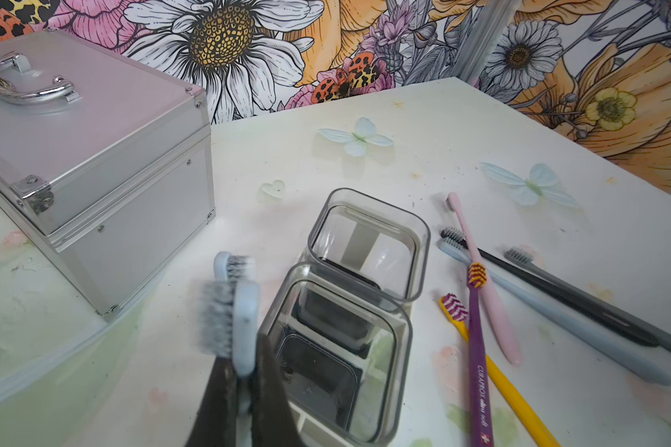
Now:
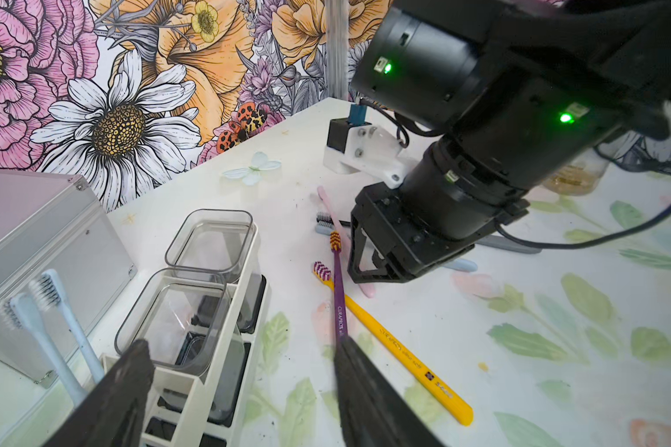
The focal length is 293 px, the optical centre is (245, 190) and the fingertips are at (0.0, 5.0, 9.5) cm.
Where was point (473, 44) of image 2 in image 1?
out of view
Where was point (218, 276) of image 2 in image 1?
[387, 303]
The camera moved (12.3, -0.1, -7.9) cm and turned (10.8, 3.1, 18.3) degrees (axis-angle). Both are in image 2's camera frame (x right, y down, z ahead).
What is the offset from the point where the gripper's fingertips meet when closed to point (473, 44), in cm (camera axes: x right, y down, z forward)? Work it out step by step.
Same point in image 1: out of view, so can't triangulate
Estimated depth: about 14.8 cm
Right of the camera: about 11.6 cm
Down from the camera: about -6.9 cm
Offset = (right, down, depth) - fingertips = (11.6, -6.9, 14.8) - (0.0, 5.0, 9.5) = (11.6, -11.9, 5.3) cm
Between the fingers? no
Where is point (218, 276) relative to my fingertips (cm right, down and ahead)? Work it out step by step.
Same point in image 1: (387, 303)
Lens distortion: small
With the camera's turn undone = (387, 303) rotated by (-10.8, -3.1, -18.3) degrees = (417, 314)
Parallax in x = 417 - 218 = 199 px
Pixels from centre = 417 - 245 = 172 px
Depth = (focal length * move right - pixels from centre * move ahead) / parallax = (293 * 12.3 - 172 * (-7.9)) / 199 = (3603.9 - (-1358.8)) / 199 = 4962.7 / 199 = 24.9 cm
Right of the camera: about -2.2 cm
Down from the camera: about 6.9 cm
Offset = (right, down, depth) - fingertips = (-2.2, 6.9, 24.9) - (0.0, 5.0, 9.5) = (-2.2, 1.9, 15.4) cm
Between the fingers? no
